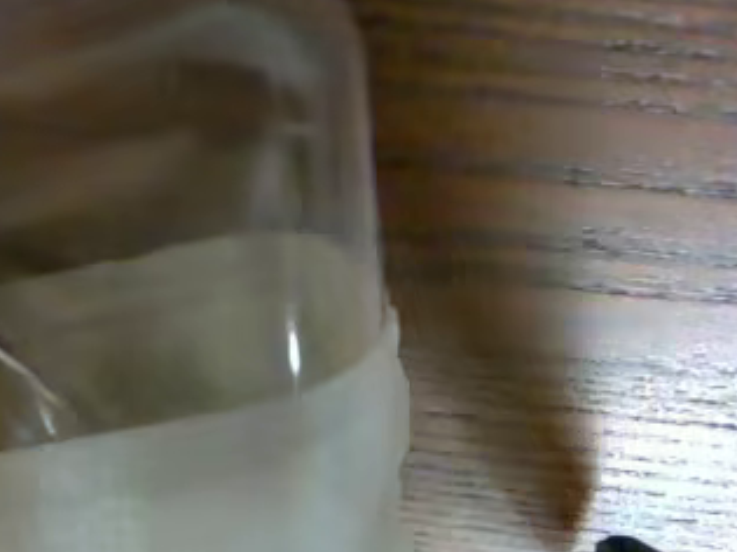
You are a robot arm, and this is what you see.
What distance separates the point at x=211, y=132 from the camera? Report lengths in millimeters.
74 mm
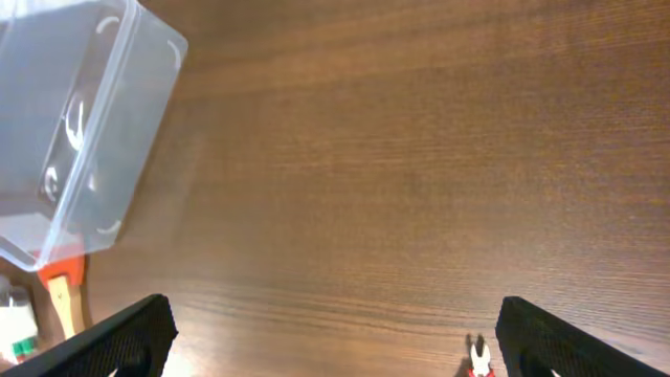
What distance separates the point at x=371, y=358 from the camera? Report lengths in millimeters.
363 mm
